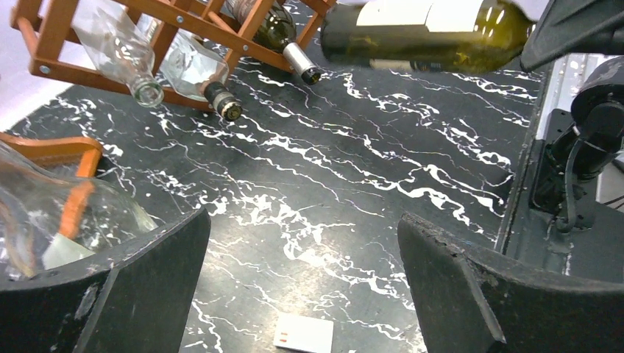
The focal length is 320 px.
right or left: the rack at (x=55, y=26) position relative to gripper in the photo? Left.
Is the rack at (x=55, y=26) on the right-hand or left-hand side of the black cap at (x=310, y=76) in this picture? Left.
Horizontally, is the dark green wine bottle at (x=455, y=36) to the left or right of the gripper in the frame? Right.
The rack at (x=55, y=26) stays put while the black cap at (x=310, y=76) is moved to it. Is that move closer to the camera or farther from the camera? Closer.
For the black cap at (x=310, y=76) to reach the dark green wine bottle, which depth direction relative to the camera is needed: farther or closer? Closer.
